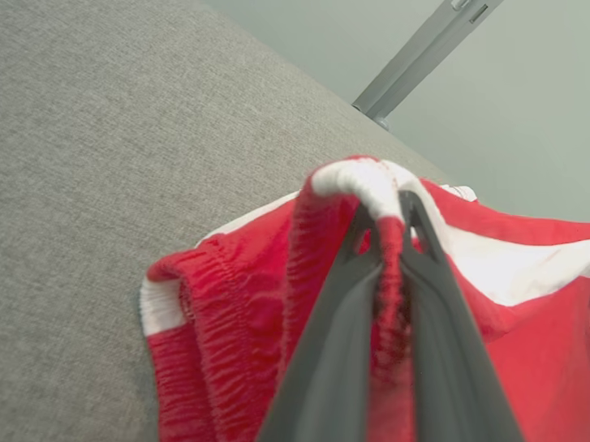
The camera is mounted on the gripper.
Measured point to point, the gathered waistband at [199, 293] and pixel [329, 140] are 17.0 centimeters apart.
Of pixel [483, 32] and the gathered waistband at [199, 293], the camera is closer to the gathered waistband at [199, 293].
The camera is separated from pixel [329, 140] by 29.3 centimeters.
